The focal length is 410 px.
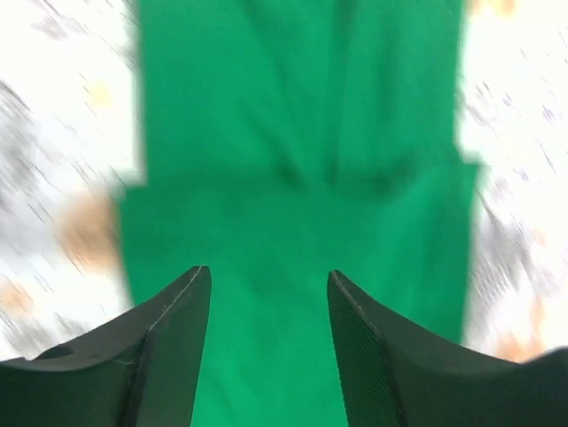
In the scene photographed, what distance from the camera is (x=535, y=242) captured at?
1.263 ft

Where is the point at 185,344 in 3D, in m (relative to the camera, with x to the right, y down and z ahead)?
(-0.026, 0.035, 0.107)

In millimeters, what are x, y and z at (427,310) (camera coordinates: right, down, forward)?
(110, 75, 317)

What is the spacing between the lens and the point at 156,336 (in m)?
0.083

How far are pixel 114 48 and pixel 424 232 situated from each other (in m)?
0.234

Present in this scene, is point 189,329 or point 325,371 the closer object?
point 189,329

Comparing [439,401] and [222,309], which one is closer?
[439,401]

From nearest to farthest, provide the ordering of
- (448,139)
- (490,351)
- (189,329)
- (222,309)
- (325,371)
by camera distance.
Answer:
(189,329), (222,309), (325,371), (448,139), (490,351)

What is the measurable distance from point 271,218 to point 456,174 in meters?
0.162

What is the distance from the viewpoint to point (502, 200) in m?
0.353

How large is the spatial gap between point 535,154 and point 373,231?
0.192 meters

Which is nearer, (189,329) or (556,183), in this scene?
(189,329)

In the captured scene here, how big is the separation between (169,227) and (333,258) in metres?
0.107

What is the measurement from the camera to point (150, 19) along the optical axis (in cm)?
20.0

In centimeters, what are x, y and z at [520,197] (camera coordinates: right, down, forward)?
(20.5, -1.4, 36.4)

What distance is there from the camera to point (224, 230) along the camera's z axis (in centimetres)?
23.3

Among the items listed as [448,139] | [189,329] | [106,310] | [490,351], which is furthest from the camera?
[490,351]

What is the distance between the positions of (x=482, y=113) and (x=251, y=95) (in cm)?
19.8

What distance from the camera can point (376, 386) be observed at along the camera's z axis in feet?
0.253

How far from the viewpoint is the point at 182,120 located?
0.213 meters

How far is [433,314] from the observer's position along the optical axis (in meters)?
0.322

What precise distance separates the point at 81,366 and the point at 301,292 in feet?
0.679

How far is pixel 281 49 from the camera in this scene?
232 mm
